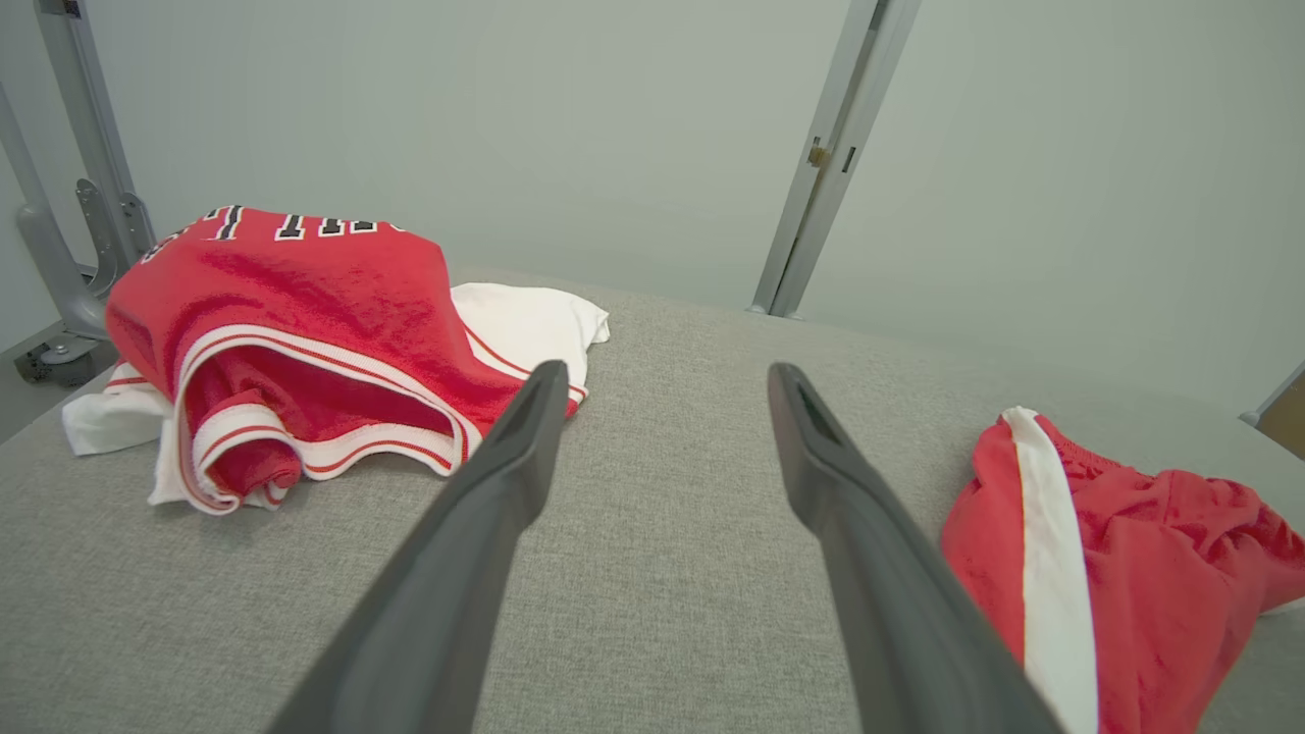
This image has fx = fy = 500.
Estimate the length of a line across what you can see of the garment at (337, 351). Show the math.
Physical size ≈ 13.4 cm
Opposite edges: (323, 478), (353, 221)
Size in the image = √((353 - 323)² + (478 - 221)²) = 259 px
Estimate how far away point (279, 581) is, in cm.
19.6
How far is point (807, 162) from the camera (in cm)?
68.4
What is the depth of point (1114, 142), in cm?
65.8
